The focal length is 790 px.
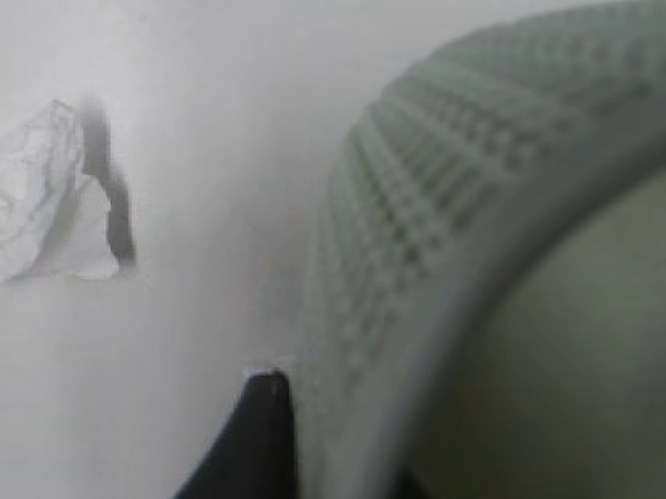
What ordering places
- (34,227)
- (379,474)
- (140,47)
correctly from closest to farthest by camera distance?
1. (379,474)
2. (34,227)
3. (140,47)

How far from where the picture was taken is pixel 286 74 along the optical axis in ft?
0.689

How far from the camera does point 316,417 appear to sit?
10.4 centimetres

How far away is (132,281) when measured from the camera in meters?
0.214

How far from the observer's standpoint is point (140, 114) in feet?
0.677

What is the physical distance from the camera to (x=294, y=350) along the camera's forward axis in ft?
0.730

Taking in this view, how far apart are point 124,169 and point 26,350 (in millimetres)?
57

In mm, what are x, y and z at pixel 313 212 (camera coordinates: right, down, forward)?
(-5, -10, 217)

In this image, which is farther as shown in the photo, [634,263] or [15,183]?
[15,183]

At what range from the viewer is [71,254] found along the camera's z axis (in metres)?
0.192

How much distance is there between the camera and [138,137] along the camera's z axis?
207 mm

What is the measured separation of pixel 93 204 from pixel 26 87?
40 mm

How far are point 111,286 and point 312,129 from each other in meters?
0.070

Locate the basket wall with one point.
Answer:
(410, 236)

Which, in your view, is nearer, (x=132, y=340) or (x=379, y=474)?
(x=379, y=474)

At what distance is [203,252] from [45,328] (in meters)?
0.048

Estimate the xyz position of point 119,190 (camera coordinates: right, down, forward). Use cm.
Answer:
(-5.8, -1.6, 20.9)

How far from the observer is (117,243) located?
211mm
